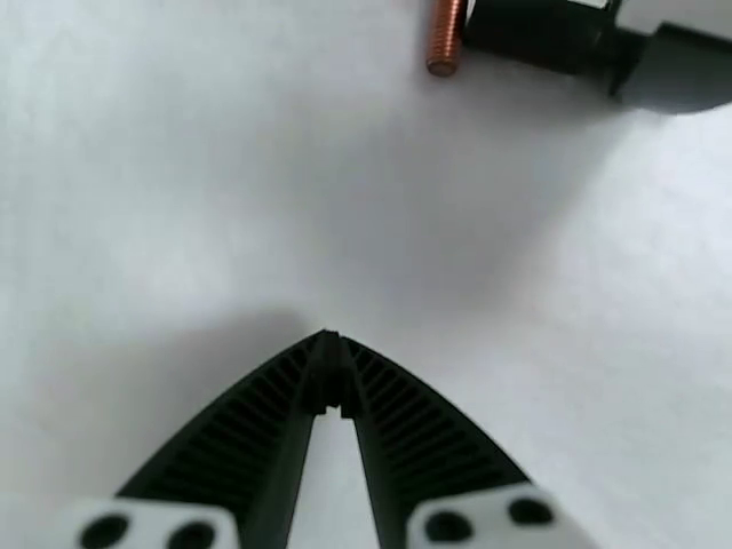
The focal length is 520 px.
Operator: How much distance separates the camera from the spot at pixel [320, 204]?
Robot: In camera coordinates, the spot at pixel [320, 204] has a depth of 153 mm.
Operator: What's the depth of the spot at pixel [31, 151] in this frame?
Robot: The spot at pixel [31, 151] is at a depth of 154 mm.
Operator: Work out how far the spot at pixel [336, 262] is from the camera's viewpoint.
Robot: In camera coordinates, the spot at pixel [336, 262] has a depth of 152 mm.
Operator: What depth would a depth sensor at the camera report for the spot at pixel [641, 149]?
Robot: The range from the camera to the spot at pixel [641, 149] is 155 mm.
